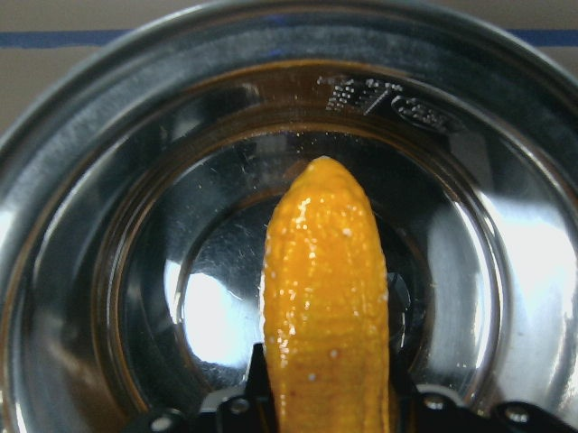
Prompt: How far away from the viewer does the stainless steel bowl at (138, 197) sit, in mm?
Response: 178

